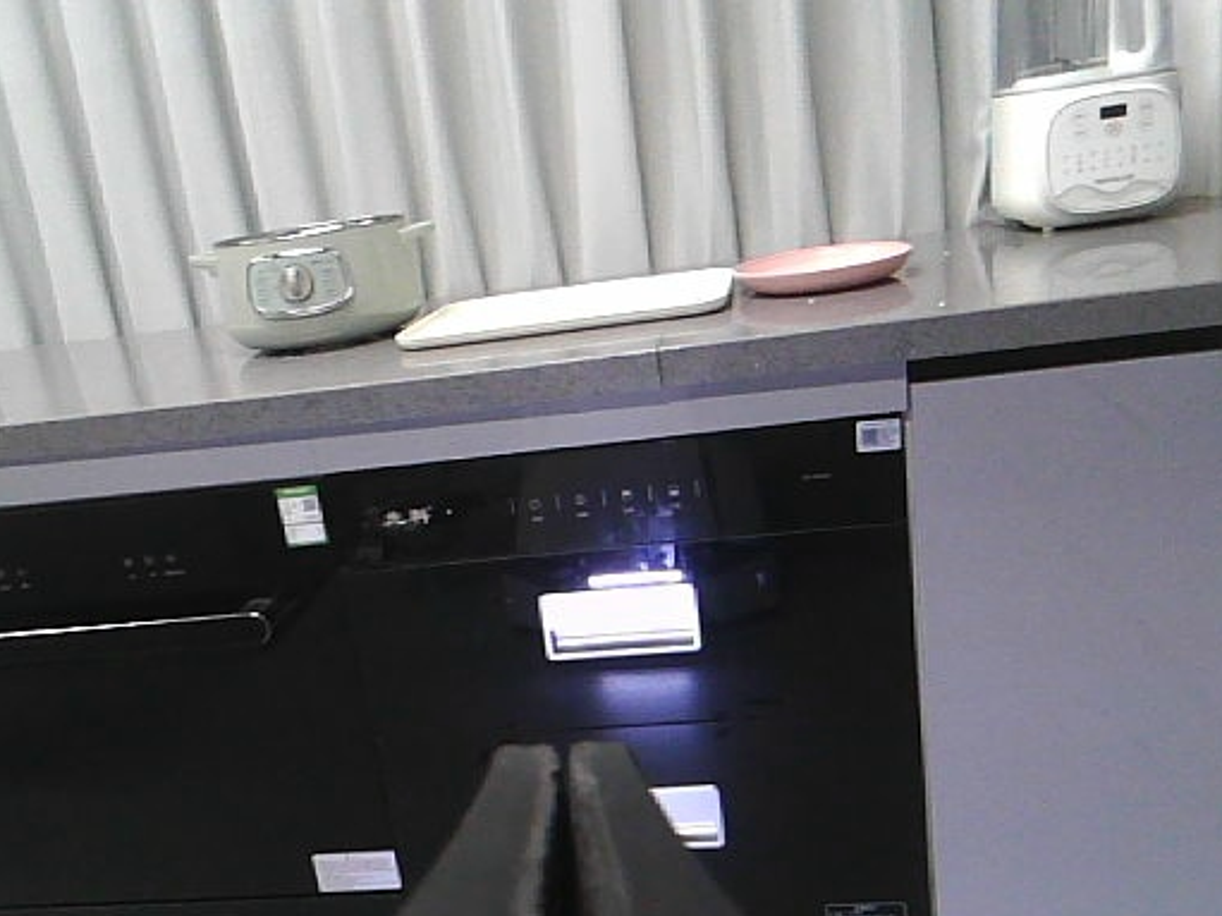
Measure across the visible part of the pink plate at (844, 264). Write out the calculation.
True size ≈ 17.8 cm
Endpoints: (738, 280), (906, 256)
Apparent size = sqrt((906 - 738)^2 + (280 - 256)^2) = 170 px
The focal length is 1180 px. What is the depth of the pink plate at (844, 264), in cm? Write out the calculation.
Depth = focal length * true size / apparent size = 1180 * 17.8 / 170 = 123.6 cm
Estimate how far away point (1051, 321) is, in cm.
105.4
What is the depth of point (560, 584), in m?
1.229
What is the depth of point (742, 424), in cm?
114.2
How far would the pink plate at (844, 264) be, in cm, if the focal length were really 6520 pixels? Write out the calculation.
Depth = focal length * true size / apparent size = 6520 * 17.8 / 170 = 682.7 cm
